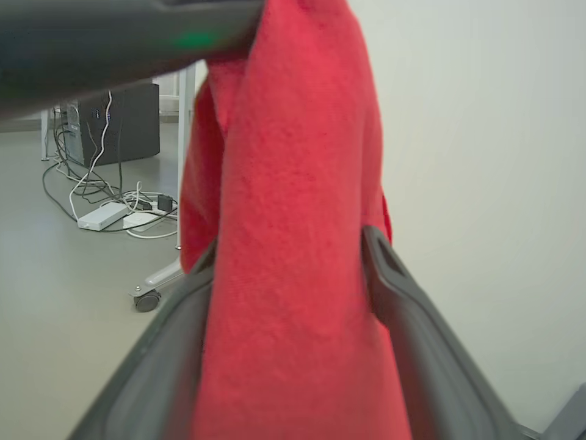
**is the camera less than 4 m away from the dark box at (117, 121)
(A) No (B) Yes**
B

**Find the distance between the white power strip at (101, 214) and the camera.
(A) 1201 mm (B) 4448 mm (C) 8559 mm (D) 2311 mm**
A

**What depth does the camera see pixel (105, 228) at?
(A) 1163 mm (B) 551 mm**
A

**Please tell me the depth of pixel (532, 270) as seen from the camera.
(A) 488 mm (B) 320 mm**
A

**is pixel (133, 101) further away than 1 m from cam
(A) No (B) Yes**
B

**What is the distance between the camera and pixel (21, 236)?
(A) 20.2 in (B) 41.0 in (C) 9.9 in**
B

